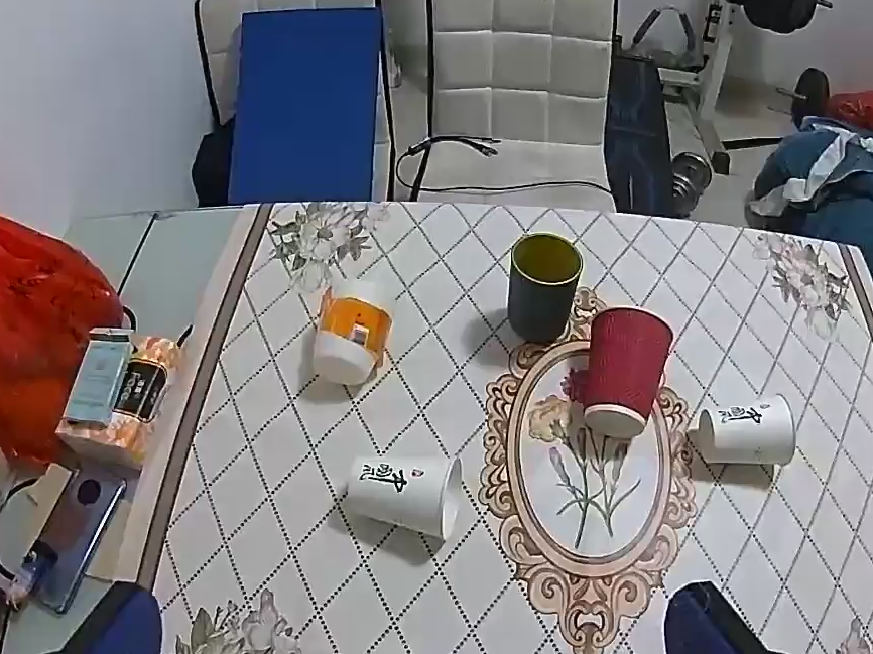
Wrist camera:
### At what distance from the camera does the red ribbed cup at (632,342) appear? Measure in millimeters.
The range from the camera to the red ribbed cup at (632,342) is 566 millimeters.

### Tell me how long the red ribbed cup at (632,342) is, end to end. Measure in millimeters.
At its longest, the red ribbed cup at (632,342) measures roughly 127 millimeters.

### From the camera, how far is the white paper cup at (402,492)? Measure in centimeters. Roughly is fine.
In camera coordinates, the white paper cup at (402,492) has a depth of 51 centimeters.

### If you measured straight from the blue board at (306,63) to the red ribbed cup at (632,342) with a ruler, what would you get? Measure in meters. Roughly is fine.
The estimated distance from the red ribbed cup at (632,342) to the blue board at (306,63) is 0.91 meters.

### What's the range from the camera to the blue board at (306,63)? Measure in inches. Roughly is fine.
From where the picture was taken, the blue board at (306,63) is about 43 inches away.

